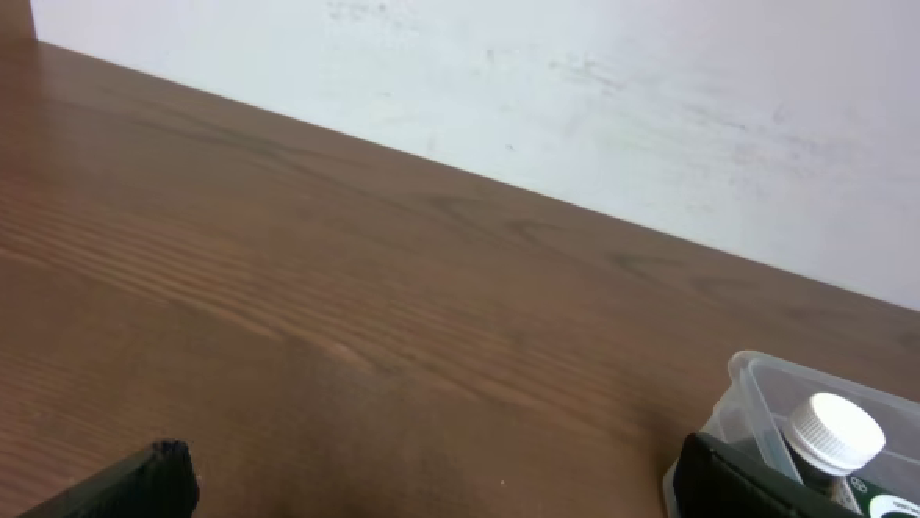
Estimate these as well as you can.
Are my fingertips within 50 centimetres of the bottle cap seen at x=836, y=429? yes
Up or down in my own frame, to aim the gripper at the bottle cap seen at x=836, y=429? down
